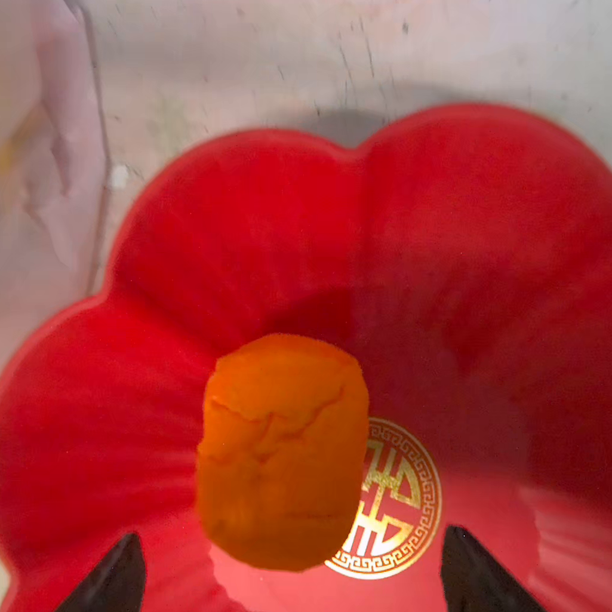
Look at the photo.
right or left: where does the orange fruit at pixel (282, 461) have to go to get to the red flower-shaped dish at pixel (575, 350)?
Answer: Right
Compared to the orange fruit at pixel (282, 461), which way vertically is the red flower-shaped dish at pixel (575, 350) in the image, down or up?
Answer: Up
